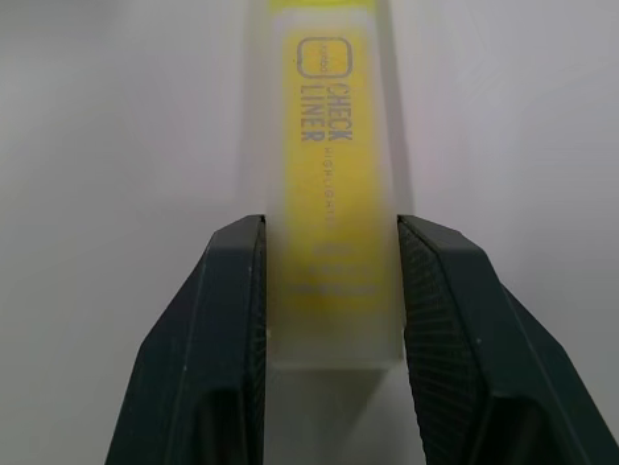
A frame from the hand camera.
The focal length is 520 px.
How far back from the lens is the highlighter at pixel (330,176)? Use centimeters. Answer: 9.3
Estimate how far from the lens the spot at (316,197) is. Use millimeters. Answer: 92
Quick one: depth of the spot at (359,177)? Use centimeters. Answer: 9.4
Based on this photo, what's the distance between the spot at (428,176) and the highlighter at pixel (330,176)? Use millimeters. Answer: 31
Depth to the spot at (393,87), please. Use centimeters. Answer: 12.5
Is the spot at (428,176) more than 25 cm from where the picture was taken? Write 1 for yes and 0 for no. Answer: 0
